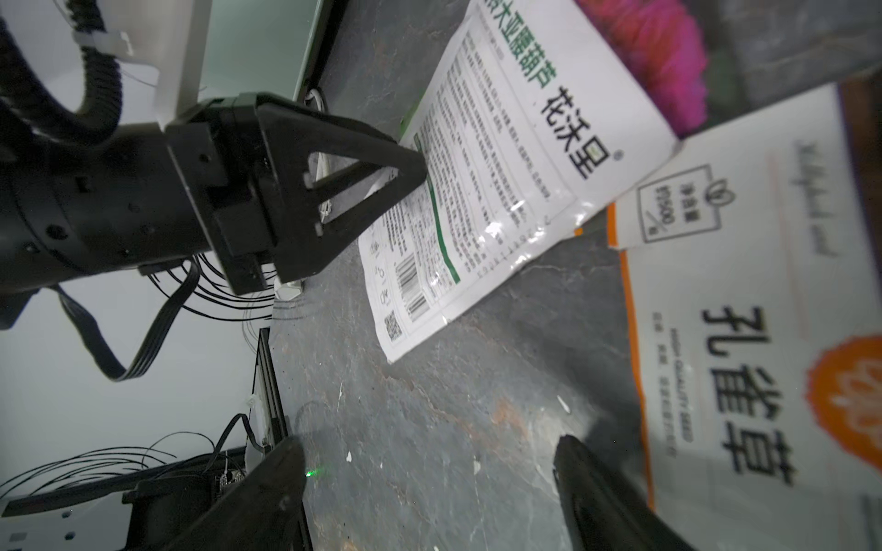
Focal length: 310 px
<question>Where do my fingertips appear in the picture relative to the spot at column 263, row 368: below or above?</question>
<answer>below</answer>
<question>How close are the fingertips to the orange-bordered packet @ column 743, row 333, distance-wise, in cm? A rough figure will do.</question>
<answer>approximately 8 cm</answer>
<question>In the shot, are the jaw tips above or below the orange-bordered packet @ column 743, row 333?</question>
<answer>below</answer>
